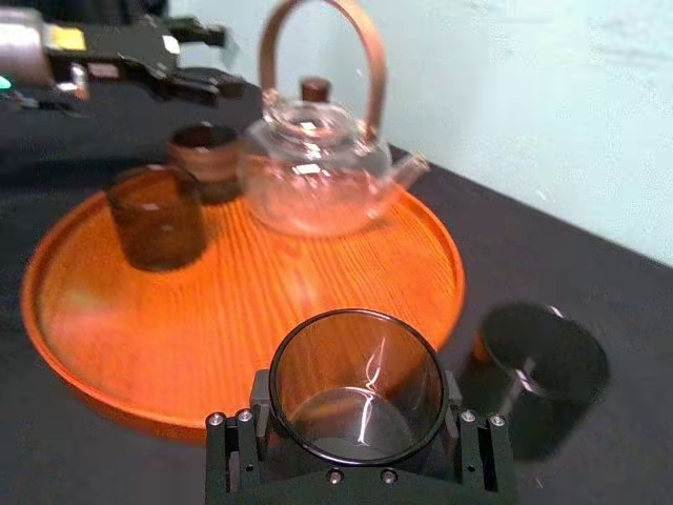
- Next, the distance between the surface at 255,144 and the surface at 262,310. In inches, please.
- 5.9 in
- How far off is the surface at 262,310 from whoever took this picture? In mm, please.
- 296 mm
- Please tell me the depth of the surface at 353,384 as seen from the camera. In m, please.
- 0.207 m
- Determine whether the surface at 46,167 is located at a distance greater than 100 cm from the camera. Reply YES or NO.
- NO
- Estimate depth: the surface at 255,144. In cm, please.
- 35.8 cm
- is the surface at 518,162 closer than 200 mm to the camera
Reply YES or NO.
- NO
